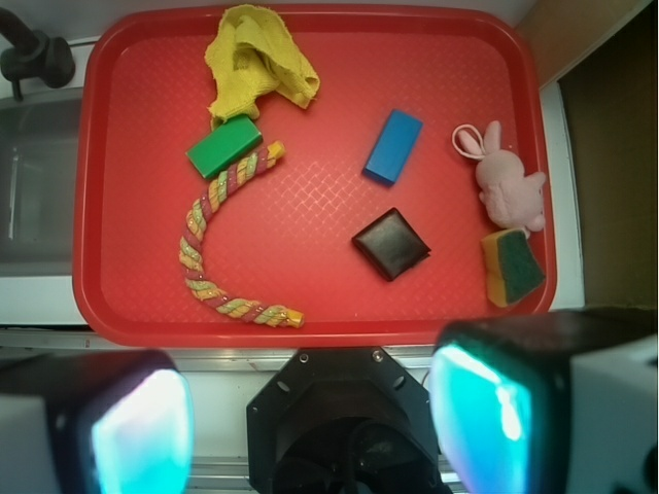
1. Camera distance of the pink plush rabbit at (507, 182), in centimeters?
About 26.9 centimeters.
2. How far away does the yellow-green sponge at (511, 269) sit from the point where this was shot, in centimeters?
About 26.8 centimeters.
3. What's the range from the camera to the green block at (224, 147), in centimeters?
About 27.7 centimeters.
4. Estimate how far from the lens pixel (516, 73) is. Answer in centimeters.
About 29.9 centimeters.
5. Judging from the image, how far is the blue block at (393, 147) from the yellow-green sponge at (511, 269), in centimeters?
About 13.8 centimeters.
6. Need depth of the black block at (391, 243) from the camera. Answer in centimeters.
About 27.4 centimeters.
